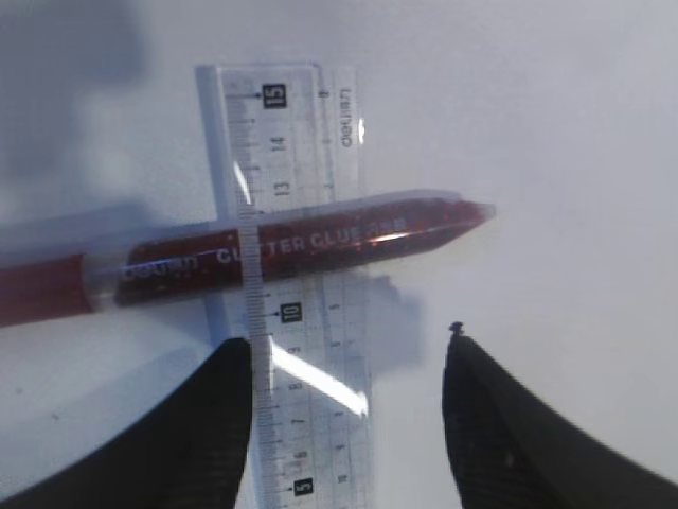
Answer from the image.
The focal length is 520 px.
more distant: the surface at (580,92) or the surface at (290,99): surface at (580,92)
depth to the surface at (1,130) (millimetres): 116
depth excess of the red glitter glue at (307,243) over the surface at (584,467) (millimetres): 51
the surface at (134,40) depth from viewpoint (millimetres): 118
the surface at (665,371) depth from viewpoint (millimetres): 163
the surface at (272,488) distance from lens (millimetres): 139
